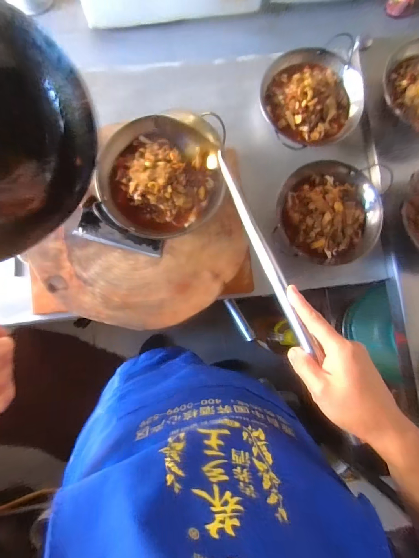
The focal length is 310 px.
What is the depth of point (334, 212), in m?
0.642
